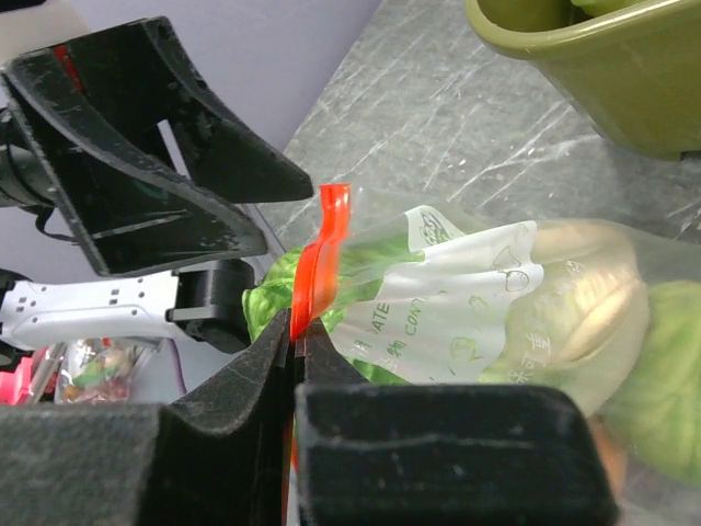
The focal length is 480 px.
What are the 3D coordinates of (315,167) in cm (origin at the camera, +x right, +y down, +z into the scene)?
(-4.8, -12.9, 64.0)

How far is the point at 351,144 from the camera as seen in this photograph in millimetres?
601

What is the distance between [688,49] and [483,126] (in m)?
0.249

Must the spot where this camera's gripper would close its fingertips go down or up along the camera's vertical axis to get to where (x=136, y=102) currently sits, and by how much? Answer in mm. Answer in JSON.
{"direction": "up", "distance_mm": 99}

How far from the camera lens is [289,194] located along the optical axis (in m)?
0.250

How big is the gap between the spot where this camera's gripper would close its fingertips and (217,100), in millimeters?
151

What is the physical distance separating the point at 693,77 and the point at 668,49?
0.028 m

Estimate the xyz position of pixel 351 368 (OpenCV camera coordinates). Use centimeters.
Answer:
(0.0, 2.2, 9.7)

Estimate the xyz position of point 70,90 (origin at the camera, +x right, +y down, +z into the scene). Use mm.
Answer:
(-114, -70, 183)

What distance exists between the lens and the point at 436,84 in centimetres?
52.7

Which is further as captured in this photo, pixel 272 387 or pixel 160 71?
pixel 160 71

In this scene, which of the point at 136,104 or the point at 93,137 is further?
the point at 136,104

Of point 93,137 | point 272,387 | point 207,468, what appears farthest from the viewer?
point 93,137

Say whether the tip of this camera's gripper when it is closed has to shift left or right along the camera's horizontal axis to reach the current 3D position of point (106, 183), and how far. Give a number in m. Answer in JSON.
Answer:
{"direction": "left", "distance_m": 0.091}

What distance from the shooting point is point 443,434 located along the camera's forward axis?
0.109 ft

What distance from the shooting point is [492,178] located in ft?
1.428

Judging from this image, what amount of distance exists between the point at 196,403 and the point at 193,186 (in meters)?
0.138

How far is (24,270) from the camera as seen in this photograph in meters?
0.638

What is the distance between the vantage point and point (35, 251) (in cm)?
63.5

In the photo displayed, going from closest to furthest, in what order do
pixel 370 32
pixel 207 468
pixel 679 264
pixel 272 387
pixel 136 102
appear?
pixel 207 468 → pixel 272 387 → pixel 136 102 → pixel 679 264 → pixel 370 32

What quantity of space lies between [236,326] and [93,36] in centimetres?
28.3

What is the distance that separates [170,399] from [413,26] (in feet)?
2.025

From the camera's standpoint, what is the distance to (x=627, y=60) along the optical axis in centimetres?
23.0

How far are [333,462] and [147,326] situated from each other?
464 mm

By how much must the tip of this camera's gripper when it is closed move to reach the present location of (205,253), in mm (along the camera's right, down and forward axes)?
(-50, -22, 63)

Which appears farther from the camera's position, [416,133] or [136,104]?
[416,133]

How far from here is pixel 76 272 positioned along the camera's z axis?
677 mm
